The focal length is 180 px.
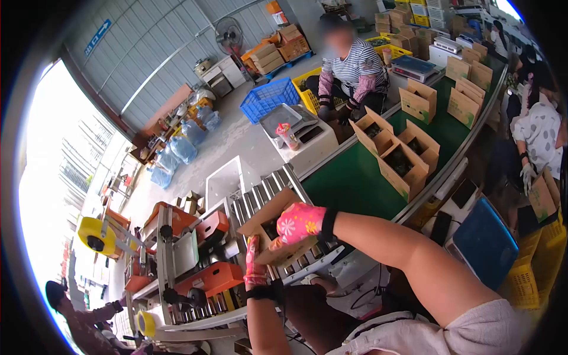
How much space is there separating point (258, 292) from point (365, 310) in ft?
2.517

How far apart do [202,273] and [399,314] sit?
0.669 meters

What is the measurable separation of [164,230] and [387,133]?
100.7 cm

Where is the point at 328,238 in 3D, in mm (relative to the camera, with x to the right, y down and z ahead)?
(55, 97, 317)

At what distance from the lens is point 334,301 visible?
2.933ft

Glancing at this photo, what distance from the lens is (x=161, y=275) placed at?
46.4 cm

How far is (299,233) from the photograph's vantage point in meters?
0.350

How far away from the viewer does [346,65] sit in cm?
104.0

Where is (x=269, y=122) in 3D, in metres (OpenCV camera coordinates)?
(-0.222, -0.471, 1.308)

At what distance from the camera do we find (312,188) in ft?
2.990

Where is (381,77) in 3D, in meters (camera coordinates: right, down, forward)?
(0.639, -0.824, 1.120)

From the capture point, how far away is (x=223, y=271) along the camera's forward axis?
1.743ft

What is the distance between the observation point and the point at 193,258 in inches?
21.44

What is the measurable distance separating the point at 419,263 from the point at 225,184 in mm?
1601

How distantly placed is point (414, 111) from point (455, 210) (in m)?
0.576

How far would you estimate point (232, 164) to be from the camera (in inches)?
60.25

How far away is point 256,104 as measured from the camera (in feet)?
7.421
